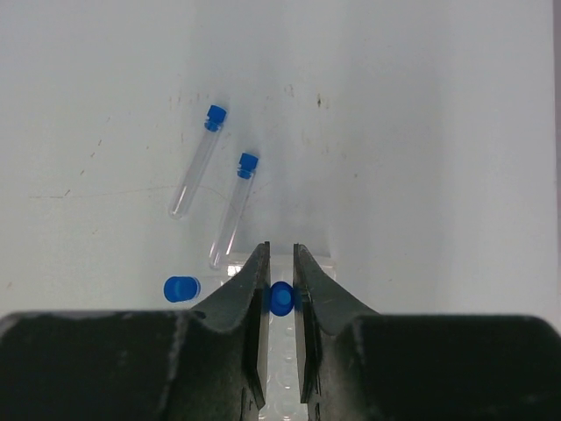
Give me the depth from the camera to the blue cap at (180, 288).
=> 169 millimeters
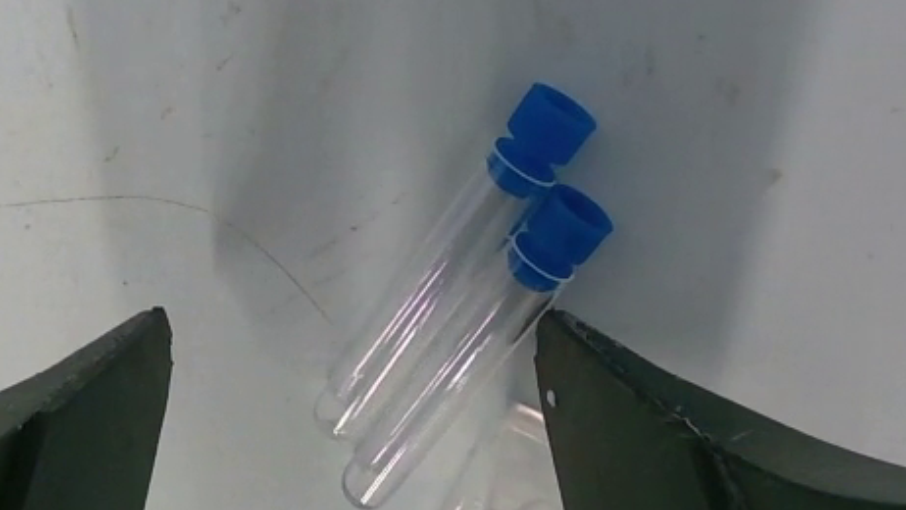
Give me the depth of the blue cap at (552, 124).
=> 127 millimeters
